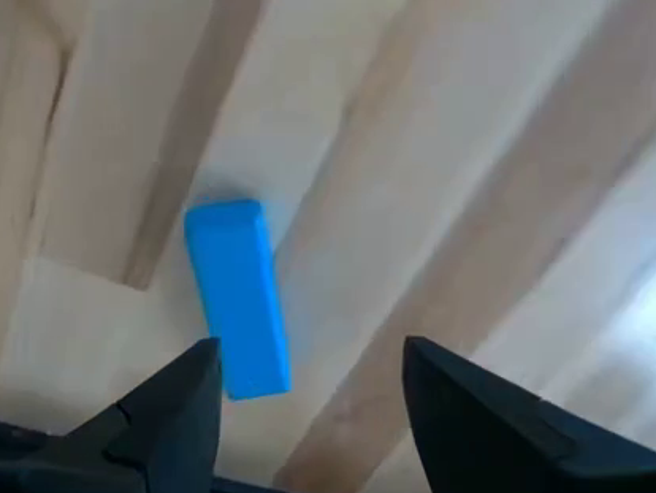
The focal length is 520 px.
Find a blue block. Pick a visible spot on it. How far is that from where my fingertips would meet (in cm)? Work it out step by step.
Where the fingertips would meet: at (320, 358), depth ≈ 10.9 cm
Blue block: at (225, 227), depth ≈ 16.0 cm
Forward = object depth − fingertip depth = 16.0 − 10.9 = 5.1 cm
Right of the fingertips ≈ -2.4 cm
Down from the fingertips ≈ -3.2 cm
Distance = √(forward² + right² + down²) = √(5.1² + (-2.4)² + (-3.2)²) = 6.5 cm
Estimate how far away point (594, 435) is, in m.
0.065
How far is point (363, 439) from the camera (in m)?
0.233
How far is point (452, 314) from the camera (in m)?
0.197
